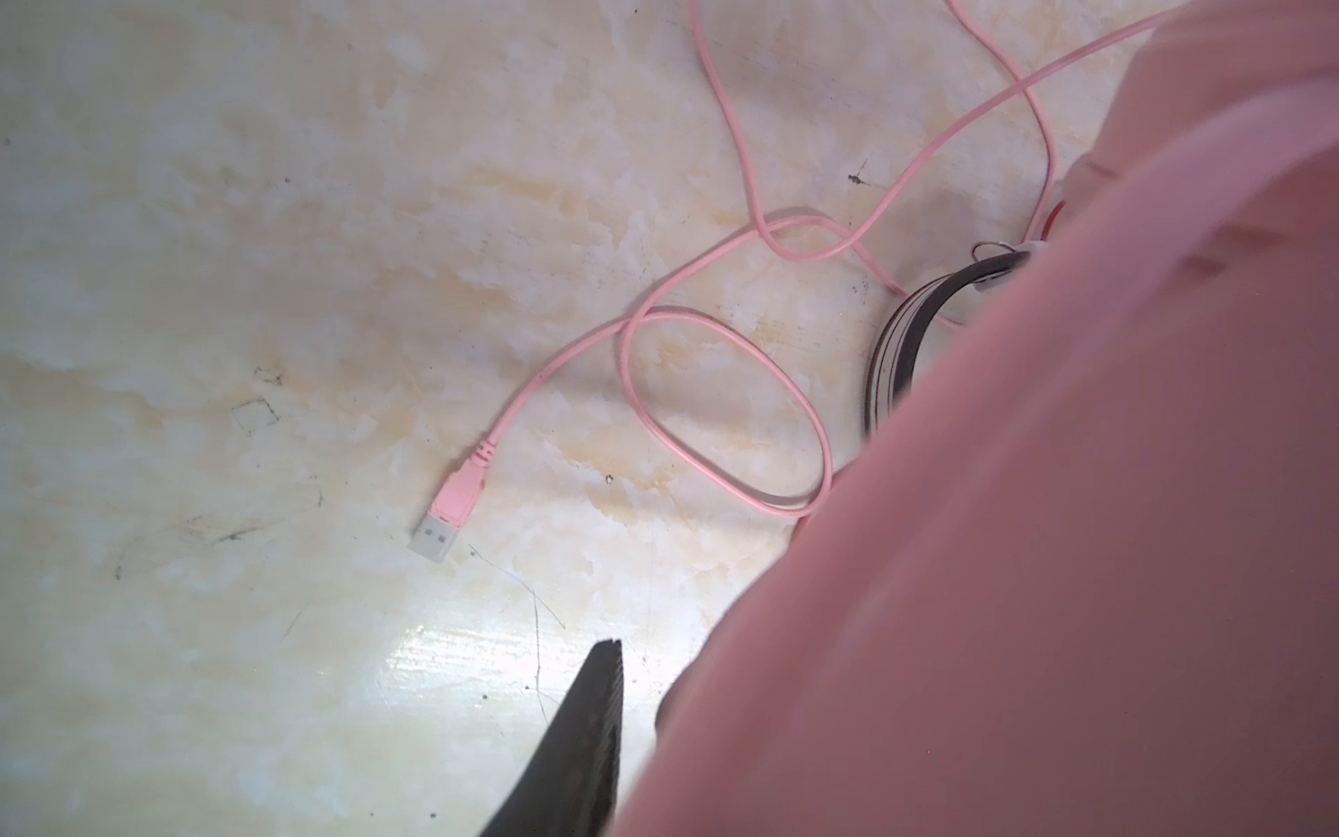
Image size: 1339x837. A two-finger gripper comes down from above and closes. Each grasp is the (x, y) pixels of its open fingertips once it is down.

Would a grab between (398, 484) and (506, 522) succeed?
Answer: Yes

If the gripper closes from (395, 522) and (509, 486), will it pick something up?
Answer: No

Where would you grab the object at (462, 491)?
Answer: [[425, 464], [505, 509]]

